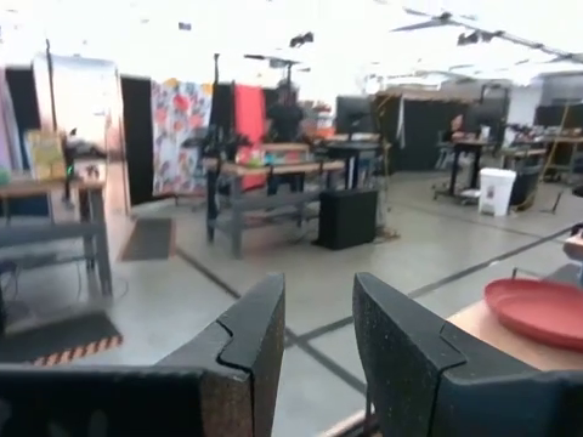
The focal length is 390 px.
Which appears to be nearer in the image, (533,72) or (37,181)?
(37,181)

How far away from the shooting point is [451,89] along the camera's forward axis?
5.732 metres

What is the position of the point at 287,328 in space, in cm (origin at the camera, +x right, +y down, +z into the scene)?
(-2.8, 70.0, 250.2)

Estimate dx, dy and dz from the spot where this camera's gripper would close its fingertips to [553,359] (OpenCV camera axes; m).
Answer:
(0.330, 0.164, 0.397)

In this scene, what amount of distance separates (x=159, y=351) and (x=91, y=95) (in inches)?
143.03

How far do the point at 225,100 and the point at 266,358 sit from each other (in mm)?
5029

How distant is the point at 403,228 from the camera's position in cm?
468.6

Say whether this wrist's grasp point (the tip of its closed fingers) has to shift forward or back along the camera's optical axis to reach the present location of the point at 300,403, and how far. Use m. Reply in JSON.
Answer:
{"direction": "forward", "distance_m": 1.729}

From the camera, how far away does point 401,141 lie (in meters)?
5.895

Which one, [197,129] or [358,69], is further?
[358,69]

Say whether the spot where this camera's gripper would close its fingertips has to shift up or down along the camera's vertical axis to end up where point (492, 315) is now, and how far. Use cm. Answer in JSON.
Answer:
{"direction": "down", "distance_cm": 13.2}

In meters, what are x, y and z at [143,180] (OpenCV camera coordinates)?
(-1.936, -0.502, 5.134)

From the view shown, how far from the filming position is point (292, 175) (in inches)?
162.65

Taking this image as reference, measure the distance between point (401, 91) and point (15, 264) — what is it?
5.218m

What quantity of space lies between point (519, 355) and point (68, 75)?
5.205 meters

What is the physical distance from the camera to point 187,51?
5.086 metres

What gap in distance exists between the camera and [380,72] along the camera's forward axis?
577.7cm

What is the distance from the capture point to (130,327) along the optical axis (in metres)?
2.497

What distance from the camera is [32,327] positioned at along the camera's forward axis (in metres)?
2.446

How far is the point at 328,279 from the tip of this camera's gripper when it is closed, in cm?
320.7

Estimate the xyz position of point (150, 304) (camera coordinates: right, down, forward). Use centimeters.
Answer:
(-101.5, 61.3, 279.7)

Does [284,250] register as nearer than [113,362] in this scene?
No

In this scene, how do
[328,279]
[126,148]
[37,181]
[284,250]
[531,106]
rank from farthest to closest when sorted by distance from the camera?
[531,106], [126,148], [284,250], [328,279], [37,181]

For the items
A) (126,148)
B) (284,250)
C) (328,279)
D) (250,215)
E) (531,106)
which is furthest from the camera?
(531,106)

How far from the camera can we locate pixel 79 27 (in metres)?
4.405

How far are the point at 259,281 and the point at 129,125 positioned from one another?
9.787 feet

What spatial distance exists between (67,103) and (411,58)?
178.42 inches
